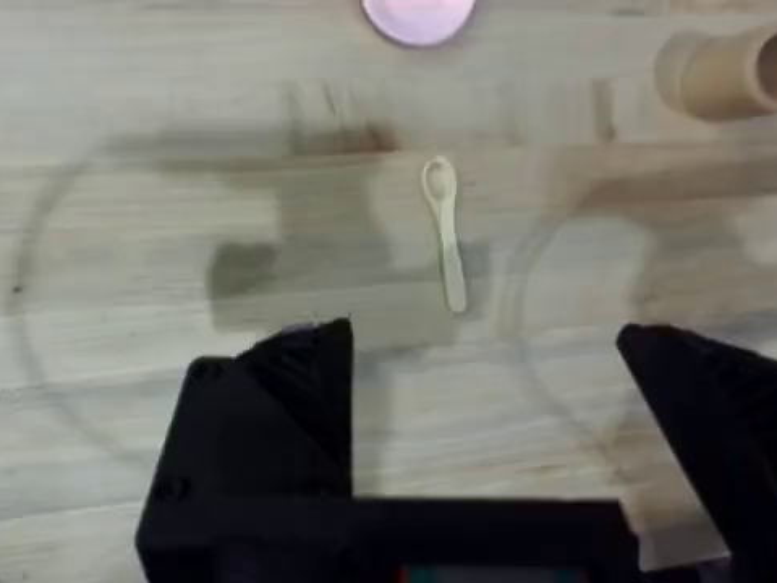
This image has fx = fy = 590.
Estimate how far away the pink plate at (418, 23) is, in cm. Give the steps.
Actual size ~ 6.0 cm
Edge pixels: (373, 23), (463, 23)
Size in the image = 463 - 373 = 90 px
Depth = focal length * actual size / size in the image = 590 * 6.0 / 90 = 39.3 cm
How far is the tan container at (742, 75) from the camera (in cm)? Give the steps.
Actual size ~ 5.7 cm
Edge pixels: (733, 35), (741, 119)
Size in the image = sqrt((741 - 733)**2 + (119 - 35)**2) = 84 px
Depth = focal length * actual size / size in the image = 590 * 5.7 / 84 = 40.0 cm
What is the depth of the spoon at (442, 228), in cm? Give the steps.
Actual size ~ 10.5 cm
Edge pixels: (437, 157), (449, 306)
Size in the image = sqrt((449 - 437)**2 + (306 - 157)**2) = 149 px
Depth = focal length * actual size / size in the image = 590 * 10.5 / 149 = 41.6 cm
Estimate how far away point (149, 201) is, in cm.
37.7
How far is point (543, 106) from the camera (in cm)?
41.7
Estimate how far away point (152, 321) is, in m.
0.390
